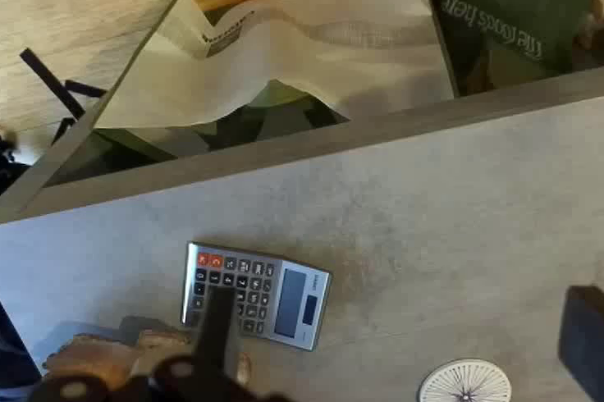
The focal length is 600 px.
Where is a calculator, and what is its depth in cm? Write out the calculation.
Position in the image: (277, 284)
Endpoints: (185, 281), (323, 309)
Size in the image = sqrt((323 - 185)**2 + (309 - 281)**2) = 141 px
Actual size ~ 14.4 cm
Distance from the camera = focal length * actual size / size in the image = 600 * 14.4 / 141 = 61.3 cm
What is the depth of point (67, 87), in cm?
130.5
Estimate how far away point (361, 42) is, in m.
1.022
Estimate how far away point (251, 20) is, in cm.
105.8
